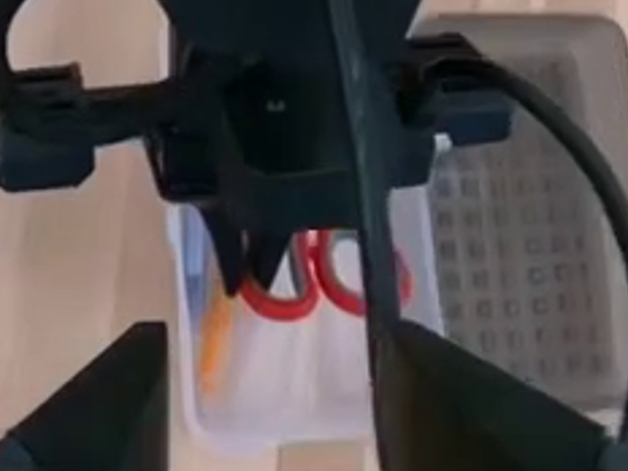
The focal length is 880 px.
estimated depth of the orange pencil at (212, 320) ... 44.7 cm
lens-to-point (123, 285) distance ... 44.3 cm
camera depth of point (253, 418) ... 45.7 cm
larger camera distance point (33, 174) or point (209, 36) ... point (33, 174)
